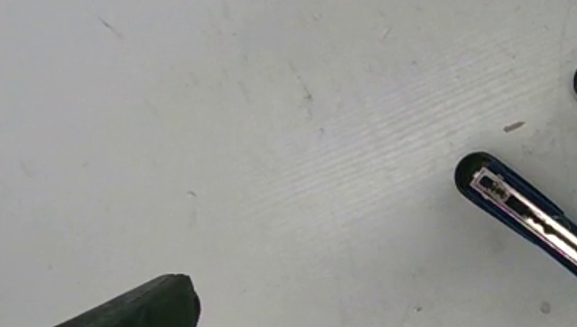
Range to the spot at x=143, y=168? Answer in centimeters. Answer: 45.5 centimeters
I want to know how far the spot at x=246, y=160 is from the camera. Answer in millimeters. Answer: 435 millimeters
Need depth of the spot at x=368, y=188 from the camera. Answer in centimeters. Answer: 41.2 centimeters
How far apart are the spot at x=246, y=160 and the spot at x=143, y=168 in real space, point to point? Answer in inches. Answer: 2.7 inches
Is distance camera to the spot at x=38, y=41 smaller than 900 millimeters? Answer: yes
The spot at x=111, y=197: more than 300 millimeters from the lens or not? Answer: yes
